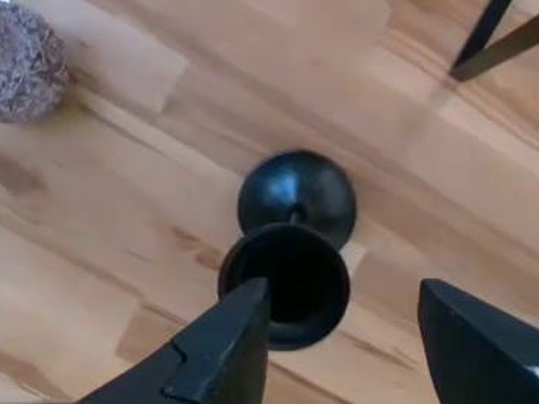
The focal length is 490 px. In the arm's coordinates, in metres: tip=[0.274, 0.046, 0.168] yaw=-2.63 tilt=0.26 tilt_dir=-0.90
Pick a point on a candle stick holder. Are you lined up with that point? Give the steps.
Candle stick holder: pixel (299, 202)
Where the gripper would land: (337, 213)
Offset right in the image ≈ -0.022 m
Offset up in the image ≈ 0.006 m
Image right, in the arm's axes = (cos(yaw), sin(yaw)) = (cos(-2.63), sin(-2.63)) = (-0.872, -0.490)
Image up, in the arm's axes = (-sin(yaw), cos(yaw)) = (0.490, -0.872)
Move = offset right × image right + offset up × image up = -0.022 × (-0.872, -0.490) + 0.006 × (0.490, -0.872) = (0.022, 0.006) m
Goal = tip + move = (0.274, 0.046) + (0.022, 0.006) = (0.296, 0.052) m
Distance to move = √(0.022² + 0.006²) = 0.023 m
Lined up (within 0.02 m)? 0.023 ≥ 0.02, so no
